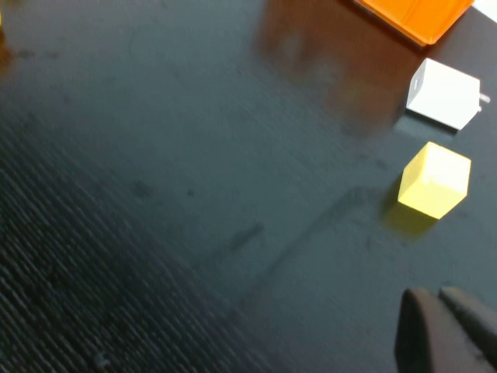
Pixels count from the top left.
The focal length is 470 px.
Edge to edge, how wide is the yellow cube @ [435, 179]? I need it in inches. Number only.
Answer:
2.2
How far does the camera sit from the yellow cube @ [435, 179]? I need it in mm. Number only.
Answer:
341
